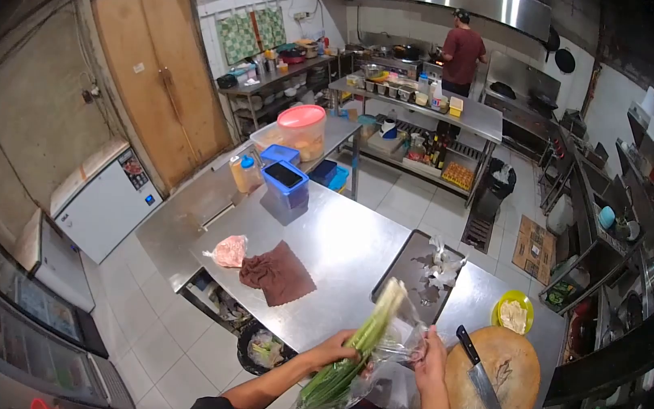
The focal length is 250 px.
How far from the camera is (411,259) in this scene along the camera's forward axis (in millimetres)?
834

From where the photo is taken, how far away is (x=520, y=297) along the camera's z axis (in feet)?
2.06

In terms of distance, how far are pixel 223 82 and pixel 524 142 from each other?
319.2cm

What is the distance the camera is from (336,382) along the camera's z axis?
0.40 metres

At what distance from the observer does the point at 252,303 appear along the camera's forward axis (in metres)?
0.72

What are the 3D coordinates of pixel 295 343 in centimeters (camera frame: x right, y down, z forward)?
(-8.8, 39.5, 62.9)

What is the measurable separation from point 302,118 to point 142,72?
4.693ft

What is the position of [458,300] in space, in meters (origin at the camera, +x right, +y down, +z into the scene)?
(0.430, 0.303, 0.676)

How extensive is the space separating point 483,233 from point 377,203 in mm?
942

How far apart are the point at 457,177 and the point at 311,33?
7.217ft

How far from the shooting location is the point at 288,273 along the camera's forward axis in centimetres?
77.9

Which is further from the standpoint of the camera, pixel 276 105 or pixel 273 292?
pixel 276 105

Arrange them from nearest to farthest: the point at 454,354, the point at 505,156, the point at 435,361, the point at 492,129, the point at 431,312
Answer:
the point at 435,361
the point at 454,354
the point at 431,312
the point at 492,129
the point at 505,156

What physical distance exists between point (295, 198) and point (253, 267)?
1.053ft

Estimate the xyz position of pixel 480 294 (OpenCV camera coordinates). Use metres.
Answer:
(0.523, 0.294, 0.680)

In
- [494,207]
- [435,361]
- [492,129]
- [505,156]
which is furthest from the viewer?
[505,156]

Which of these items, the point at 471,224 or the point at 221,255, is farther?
the point at 471,224

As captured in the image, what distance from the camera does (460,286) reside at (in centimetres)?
71.3

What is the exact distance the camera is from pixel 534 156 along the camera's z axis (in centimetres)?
202.8

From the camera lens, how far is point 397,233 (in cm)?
91.3

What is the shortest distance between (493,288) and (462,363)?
1.103 ft

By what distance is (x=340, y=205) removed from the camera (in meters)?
1.02

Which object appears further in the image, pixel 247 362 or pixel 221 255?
pixel 247 362
